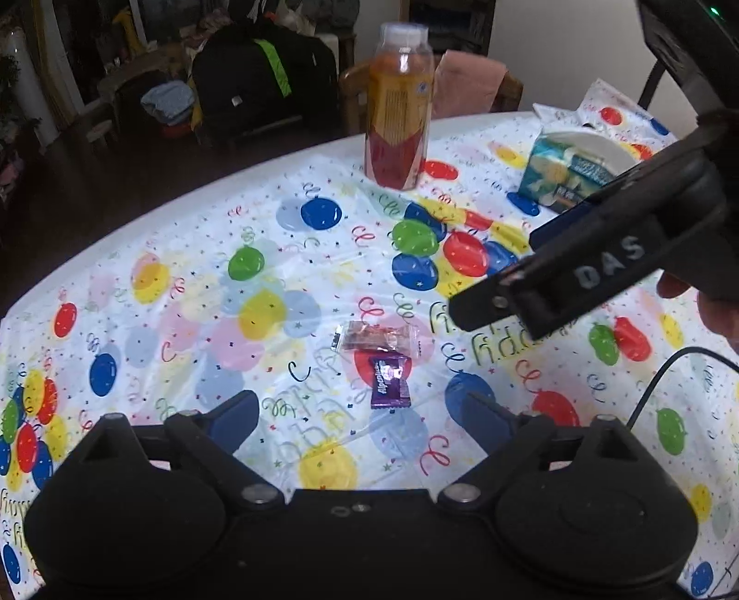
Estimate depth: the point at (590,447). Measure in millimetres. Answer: 68 millimeters
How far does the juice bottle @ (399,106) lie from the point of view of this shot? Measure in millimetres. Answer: 285 millimeters
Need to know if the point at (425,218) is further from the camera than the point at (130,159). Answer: nope
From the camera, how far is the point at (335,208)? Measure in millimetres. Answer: 355 millimeters
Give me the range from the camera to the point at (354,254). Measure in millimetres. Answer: 319 millimeters
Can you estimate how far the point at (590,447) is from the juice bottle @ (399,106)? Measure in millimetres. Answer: 318 millimeters
